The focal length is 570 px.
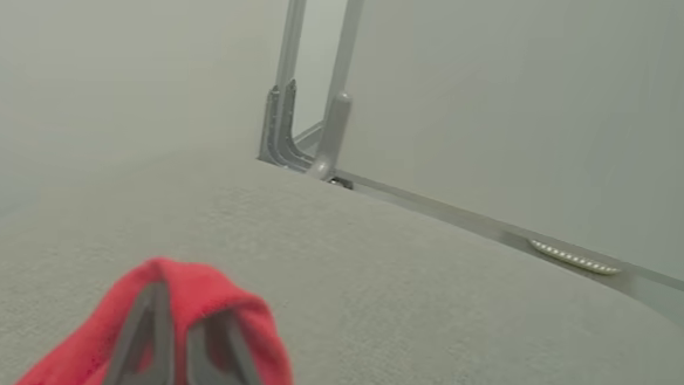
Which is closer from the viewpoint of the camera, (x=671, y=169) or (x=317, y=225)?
(x=317, y=225)

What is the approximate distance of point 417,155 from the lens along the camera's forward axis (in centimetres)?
120.1

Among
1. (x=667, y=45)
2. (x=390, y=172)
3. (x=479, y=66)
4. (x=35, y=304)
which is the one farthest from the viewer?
(x=390, y=172)

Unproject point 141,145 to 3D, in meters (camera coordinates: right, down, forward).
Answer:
(-0.330, -0.083, 0.931)

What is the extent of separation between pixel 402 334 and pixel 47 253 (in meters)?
0.242

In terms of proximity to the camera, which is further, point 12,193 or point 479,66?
point 479,66

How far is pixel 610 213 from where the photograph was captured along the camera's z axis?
41.67 inches

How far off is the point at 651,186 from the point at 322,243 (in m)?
0.740

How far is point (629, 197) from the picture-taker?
104.0cm

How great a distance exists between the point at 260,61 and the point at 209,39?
0.634 ft

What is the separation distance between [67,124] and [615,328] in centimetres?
68.5

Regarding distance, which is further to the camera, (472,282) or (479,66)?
(479,66)

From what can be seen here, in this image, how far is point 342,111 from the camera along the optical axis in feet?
4.091

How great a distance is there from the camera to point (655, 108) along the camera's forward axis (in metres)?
0.993

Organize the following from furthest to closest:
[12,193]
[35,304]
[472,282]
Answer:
1. [12,193]
2. [472,282]
3. [35,304]

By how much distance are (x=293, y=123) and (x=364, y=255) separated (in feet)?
3.134

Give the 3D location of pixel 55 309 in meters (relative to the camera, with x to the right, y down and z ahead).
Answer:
(-0.167, 0.068, 0.310)

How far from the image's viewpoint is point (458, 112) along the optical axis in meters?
1.140

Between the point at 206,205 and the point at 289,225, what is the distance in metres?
0.072

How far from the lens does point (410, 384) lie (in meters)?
0.328

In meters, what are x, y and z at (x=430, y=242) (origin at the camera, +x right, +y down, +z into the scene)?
(0.068, 0.041, 0.494)

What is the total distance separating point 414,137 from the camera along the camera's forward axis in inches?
47.01

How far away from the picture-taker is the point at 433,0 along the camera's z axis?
110.7 cm
